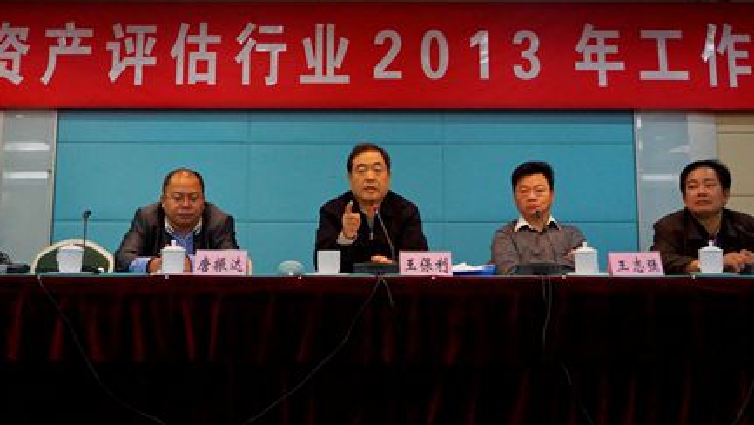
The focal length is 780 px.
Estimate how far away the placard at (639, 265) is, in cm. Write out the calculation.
Opposite edges: (608, 264), (662, 264)
True size ≈ 20.9 cm
Size in the image = 662 − 608 = 54 px
Distance from the camera = focal length × true size ÷ size in the image = 780 × 20.9 ÷ 54 = 301.9 cm
